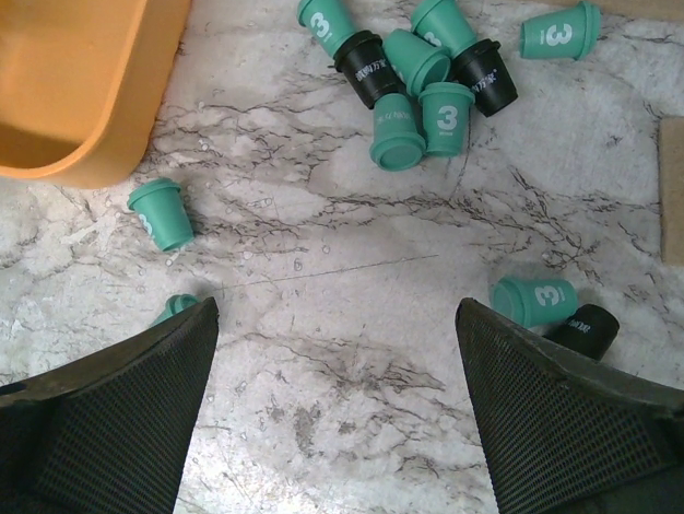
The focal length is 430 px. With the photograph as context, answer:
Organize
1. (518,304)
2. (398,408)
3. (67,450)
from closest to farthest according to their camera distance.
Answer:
(67,450), (518,304), (398,408)

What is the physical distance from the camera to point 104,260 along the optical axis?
306 mm

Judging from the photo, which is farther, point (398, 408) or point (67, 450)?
point (398, 408)

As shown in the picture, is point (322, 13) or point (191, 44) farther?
point (191, 44)

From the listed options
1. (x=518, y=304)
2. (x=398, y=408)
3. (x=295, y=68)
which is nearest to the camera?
(x=518, y=304)

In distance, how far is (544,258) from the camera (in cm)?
28.3

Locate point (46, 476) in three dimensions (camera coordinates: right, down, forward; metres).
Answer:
(-0.044, 0.033, 0.063)

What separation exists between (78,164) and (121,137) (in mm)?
32

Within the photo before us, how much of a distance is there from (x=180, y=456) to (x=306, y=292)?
0.180 m

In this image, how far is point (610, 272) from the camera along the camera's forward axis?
0.913 feet

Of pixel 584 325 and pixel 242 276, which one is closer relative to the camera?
pixel 584 325

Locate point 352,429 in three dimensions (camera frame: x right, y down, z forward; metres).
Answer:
(0.007, 0.112, 0.276)

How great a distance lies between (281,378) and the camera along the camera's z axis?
11.19 inches

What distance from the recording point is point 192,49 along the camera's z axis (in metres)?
0.326

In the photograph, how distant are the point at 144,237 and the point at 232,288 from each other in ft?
0.246

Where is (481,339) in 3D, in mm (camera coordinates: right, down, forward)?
(40, 24, 123)

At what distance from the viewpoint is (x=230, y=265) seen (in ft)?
0.980

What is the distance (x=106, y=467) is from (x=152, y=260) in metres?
0.246

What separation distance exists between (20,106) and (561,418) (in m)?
0.406

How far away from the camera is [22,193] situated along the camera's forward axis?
319 mm

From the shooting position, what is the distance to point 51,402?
0.211 ft

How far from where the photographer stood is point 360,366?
0.282 metres

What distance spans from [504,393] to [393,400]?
182 mm
